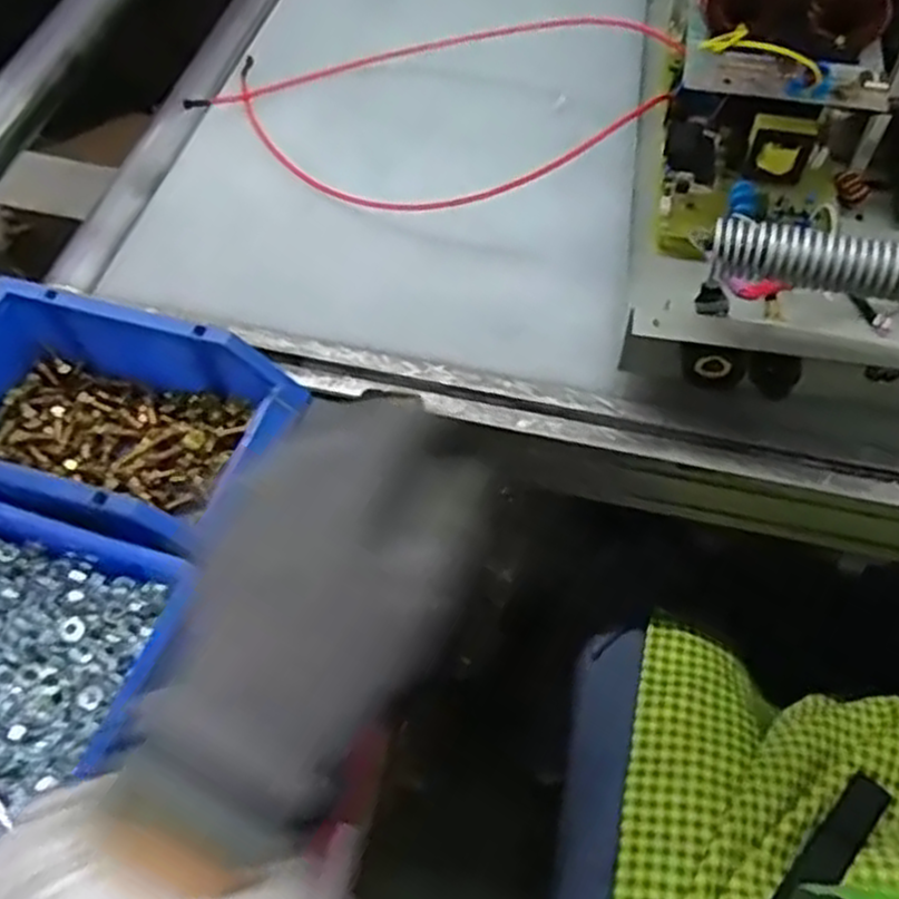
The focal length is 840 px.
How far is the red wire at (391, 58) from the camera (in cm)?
65.7
